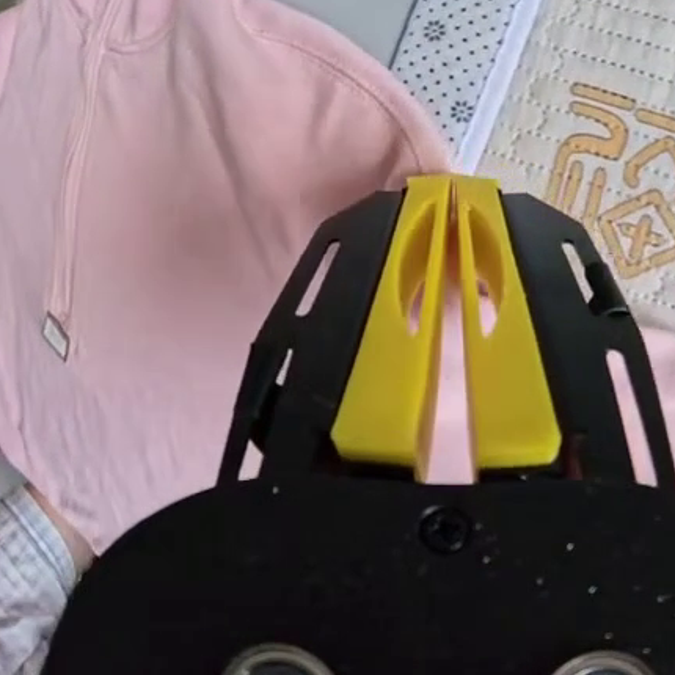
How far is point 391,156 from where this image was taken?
169 mm

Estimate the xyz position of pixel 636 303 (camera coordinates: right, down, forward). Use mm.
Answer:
(119, -7, 152)

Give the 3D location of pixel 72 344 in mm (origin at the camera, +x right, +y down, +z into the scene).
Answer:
(-209, 19, 334)

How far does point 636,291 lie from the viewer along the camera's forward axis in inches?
5.91

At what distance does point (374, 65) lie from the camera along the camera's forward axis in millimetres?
157

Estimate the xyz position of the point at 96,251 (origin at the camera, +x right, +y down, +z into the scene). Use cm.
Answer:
(-16.9, -4.7, 29.0)

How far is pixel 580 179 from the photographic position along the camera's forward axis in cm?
14.6

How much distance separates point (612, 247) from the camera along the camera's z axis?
0.149 meters

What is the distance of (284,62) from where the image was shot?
174mm

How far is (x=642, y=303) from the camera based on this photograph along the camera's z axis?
0.151 metres

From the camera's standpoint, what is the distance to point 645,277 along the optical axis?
0.146 m

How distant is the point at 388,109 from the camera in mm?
160
